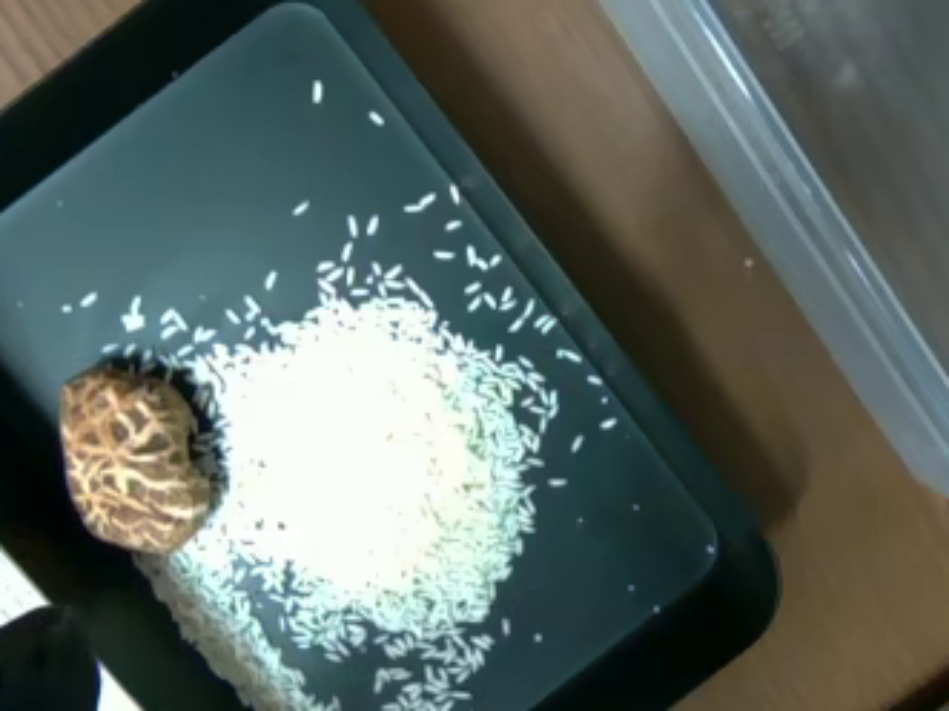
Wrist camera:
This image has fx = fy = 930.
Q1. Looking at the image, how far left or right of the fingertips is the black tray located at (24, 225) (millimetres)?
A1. Left by 173 millimeters

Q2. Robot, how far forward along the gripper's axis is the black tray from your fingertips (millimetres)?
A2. 223 millimeters

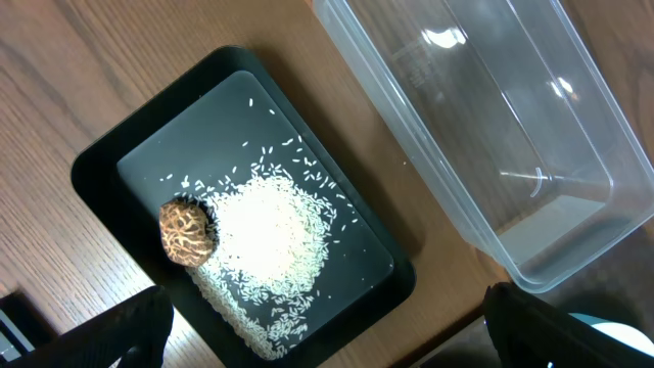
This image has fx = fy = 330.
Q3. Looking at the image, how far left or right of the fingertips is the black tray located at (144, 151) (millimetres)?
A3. Left by 175 millimeters

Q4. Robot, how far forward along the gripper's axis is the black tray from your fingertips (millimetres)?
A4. 223 millimeters

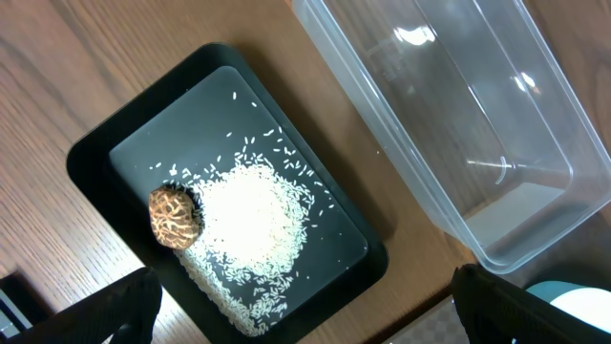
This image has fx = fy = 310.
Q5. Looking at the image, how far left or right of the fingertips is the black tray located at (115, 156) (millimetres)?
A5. Left by 195 millimeters

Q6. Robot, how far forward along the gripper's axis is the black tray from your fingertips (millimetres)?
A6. 216 millimeters

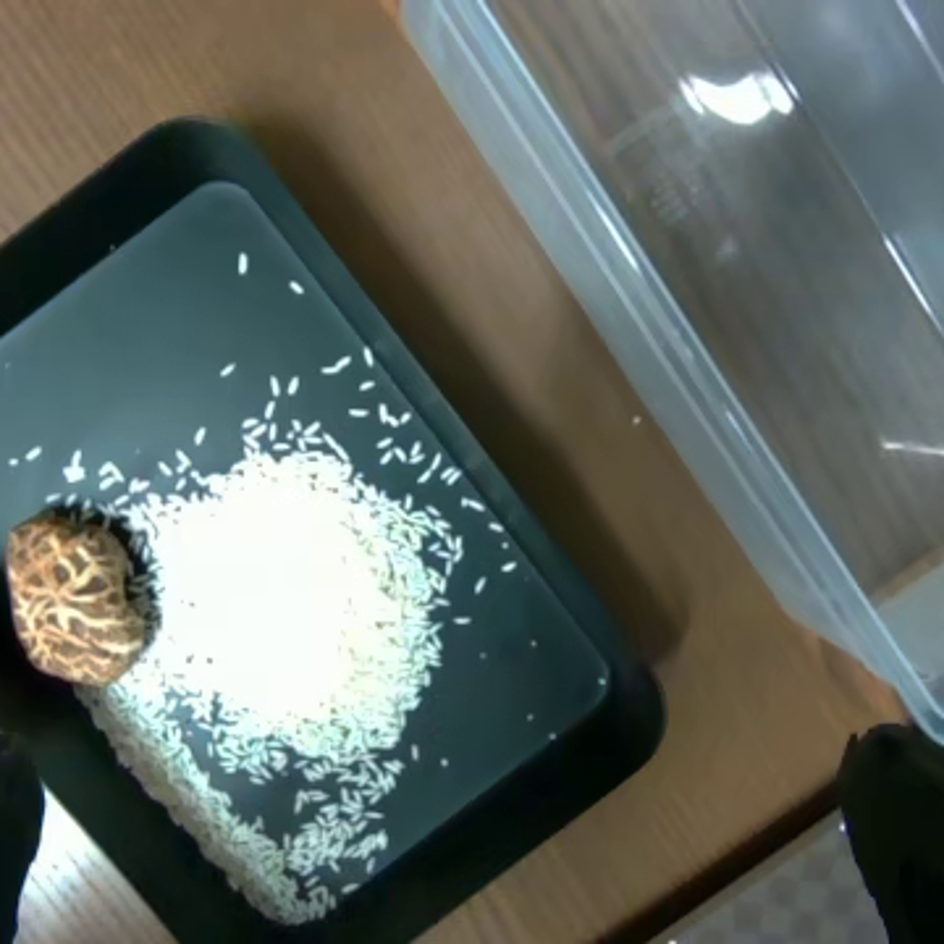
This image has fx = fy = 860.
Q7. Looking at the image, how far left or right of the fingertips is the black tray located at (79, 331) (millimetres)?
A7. Left by 134 millimeters

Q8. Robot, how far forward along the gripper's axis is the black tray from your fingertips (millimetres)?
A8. 233 millimeters

